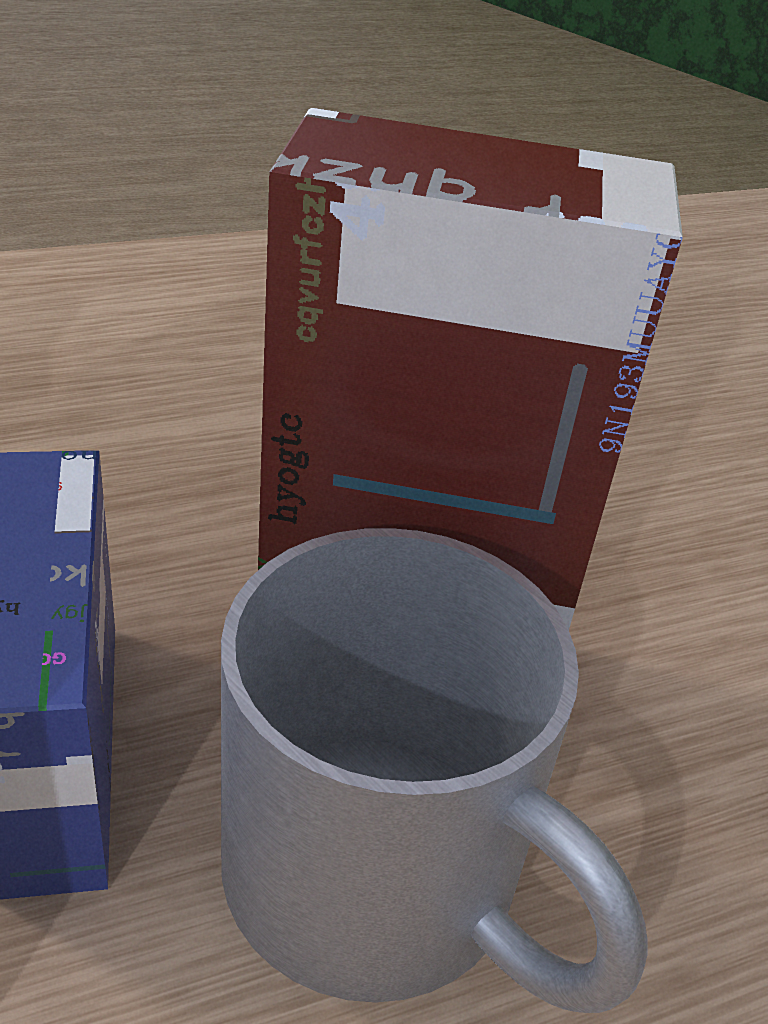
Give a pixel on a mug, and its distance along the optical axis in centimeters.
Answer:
[410,705], 30.4 centimeters

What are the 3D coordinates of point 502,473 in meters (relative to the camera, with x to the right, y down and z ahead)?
(0.029, -0.010, 0.272)

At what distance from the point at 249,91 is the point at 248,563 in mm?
2563

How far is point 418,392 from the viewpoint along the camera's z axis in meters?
0.261

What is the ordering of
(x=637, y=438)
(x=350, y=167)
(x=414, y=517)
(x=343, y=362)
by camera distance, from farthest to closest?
(x=637, y=438), (x=414, y=517), (x=343, y=362), (x=350, y=167)

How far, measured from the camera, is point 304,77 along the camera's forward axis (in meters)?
2.810

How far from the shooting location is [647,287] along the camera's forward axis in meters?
0.235

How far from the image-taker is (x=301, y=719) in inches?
11.82

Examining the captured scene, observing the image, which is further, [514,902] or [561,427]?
[514,902]

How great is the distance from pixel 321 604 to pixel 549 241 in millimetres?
104

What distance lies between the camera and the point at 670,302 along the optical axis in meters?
0.552

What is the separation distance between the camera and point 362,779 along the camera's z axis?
21.1 centimetres

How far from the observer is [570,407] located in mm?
257

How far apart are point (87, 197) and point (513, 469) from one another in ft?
6.809

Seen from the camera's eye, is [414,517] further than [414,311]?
Yes

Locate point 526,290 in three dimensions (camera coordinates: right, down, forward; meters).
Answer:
(0.031, -0.049, 0.240)

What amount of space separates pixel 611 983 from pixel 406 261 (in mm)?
157

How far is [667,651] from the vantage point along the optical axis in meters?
0.362
